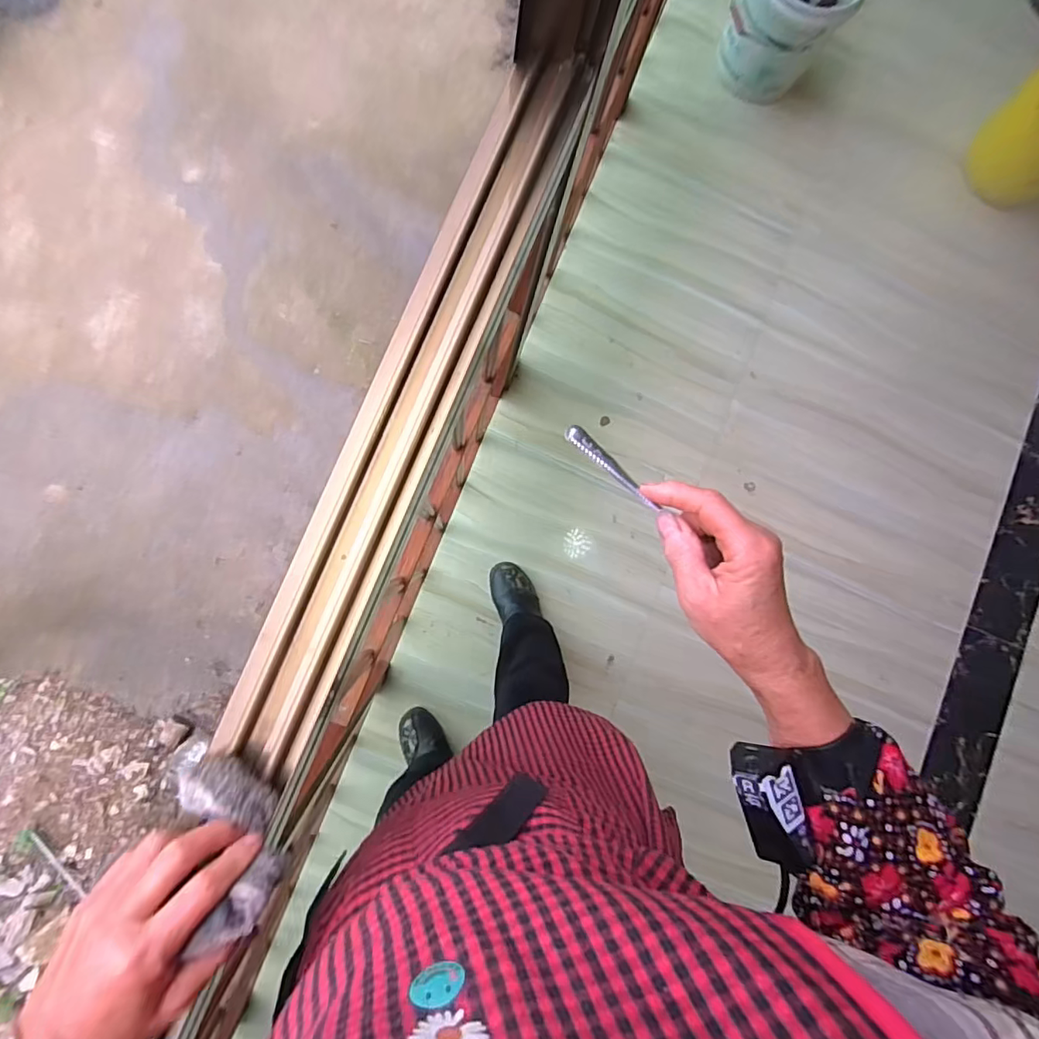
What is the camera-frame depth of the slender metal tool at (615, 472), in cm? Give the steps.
Edges: (567, 430), (661, 509)
Physical size parallel to the image plane ≈ 8.3 cm
Apparent size = sqrt((661 - 567)^2 + (509 - 430)^2) = 123 px
Focal length ≈ 550 px
Depth = focal length * physical size / apparent size = 550 * 8.3 / 123 = 37.1 cm
